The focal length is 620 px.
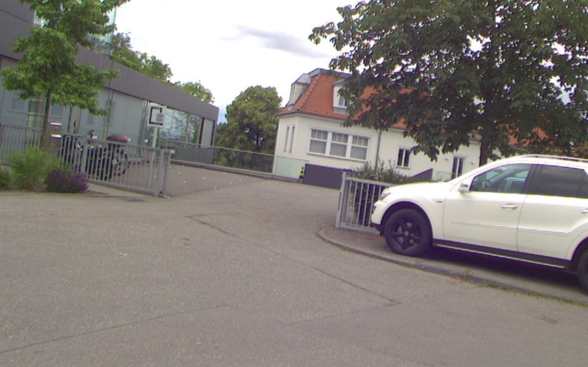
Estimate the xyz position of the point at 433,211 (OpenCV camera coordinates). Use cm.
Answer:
(215, 40, 946)

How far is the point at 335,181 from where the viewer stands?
1141 inches

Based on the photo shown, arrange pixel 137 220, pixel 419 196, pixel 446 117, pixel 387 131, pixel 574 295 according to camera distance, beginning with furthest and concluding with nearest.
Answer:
1. pixel 387 131
2. pixel 446 117
3. pixel 137 220
4. pixel 419 196
5. pixel 574 295

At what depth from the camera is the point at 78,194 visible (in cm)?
1299

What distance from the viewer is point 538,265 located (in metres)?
8.55

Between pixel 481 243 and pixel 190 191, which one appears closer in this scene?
pixel 481 243

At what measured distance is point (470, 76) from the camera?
37.2 feet

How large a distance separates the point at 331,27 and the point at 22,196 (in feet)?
24.3

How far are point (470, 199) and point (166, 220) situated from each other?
5150 millimetres

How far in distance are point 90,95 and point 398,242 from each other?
6.98 m

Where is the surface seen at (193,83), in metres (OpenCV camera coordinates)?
(-11.96, -11.51, 74.26)

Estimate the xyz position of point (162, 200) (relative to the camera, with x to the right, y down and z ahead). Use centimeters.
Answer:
(-298, 35, 1435)

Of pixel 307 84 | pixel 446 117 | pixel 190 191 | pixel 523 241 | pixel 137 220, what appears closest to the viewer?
pixel 523 241

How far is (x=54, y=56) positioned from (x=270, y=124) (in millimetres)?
57439

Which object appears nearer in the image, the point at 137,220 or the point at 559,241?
the point at 559,241

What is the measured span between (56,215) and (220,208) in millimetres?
5201

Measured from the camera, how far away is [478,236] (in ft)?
29.8

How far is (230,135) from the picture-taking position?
72.4 meters

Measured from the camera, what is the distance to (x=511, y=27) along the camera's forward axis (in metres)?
12.5

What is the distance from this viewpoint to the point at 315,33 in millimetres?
14455

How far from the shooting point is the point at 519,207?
8.75 m

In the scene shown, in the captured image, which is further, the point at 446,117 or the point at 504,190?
the point at 446,117

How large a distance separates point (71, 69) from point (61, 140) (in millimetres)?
2848
